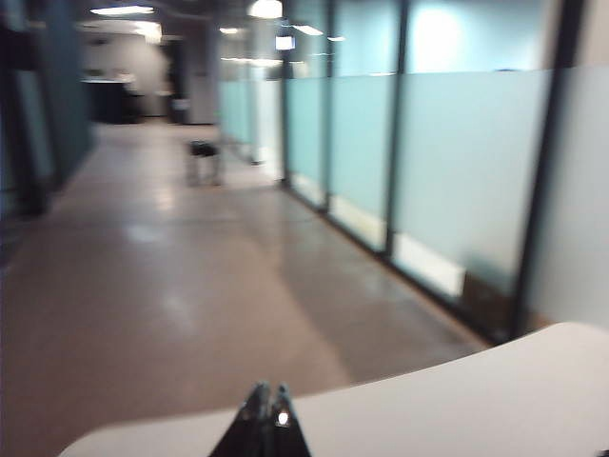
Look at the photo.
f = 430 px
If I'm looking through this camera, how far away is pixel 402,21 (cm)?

Around 218.9 cm

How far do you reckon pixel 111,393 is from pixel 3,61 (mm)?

Around 2392 mm

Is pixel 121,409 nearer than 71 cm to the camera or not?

Nope

